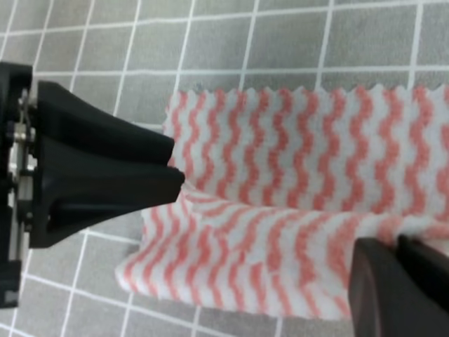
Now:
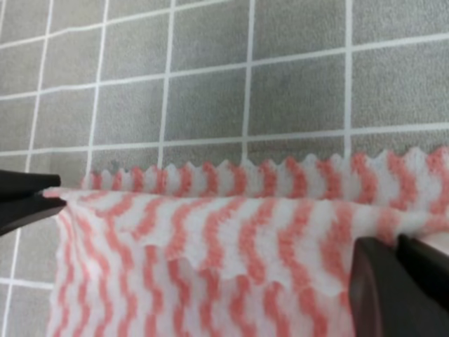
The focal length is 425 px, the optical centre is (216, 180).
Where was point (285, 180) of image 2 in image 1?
[353, 104]
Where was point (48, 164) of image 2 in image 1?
[140, 84]
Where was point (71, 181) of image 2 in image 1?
[160, 98]
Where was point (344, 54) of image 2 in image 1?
[416, 5]
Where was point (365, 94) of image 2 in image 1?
[431, 38]
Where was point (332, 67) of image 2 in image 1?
[405, 15]
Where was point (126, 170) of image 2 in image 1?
[210, 91]
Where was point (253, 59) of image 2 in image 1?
[335, 4]
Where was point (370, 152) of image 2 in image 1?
[430, 85]
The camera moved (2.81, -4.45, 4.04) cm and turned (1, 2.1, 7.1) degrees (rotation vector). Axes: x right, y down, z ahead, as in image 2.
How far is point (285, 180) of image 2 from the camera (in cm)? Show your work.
Match in image 1: (353, 104)
Lens distortion: small
Corrected for the turn = (353, 104) rotated by (-1, -2.1, -7.1) degrees = (326, 97)
Disparity in y = 97 − 180 = -83 px
Pixels from centre = 97 − 180 = -83 px
Depth = (focal length × move down − pixels from centre × move ahead) ÷ disparity = (425 × (-4.45) − (-83) × 4.04) ÷ (-83) = (-1891.25 − (-335.32)) ÷ (-83) = -1555.93 ÷ (-83) = 18.7 cm
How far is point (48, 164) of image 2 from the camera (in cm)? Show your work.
Match in image 1: (140, 84)
Lens distortion: small
Corrected for the turn = (140, 84) rotated by (-1, -2.1, -7.1) degrees = (113, 102)
Disparity in x = 113 − 48 = 65 px
Pixels from centre = 113 − 216 = -103 px
Depth = (focal length × move right − pixels from centre × move ahead) ÷ disparity = (425 × 2.81 − (-103) × 4.04) ÷ 65 = (1194.25 − (-416.12)) ÷ 65 = 1610.37 ÷ 65 = 24.8 cm
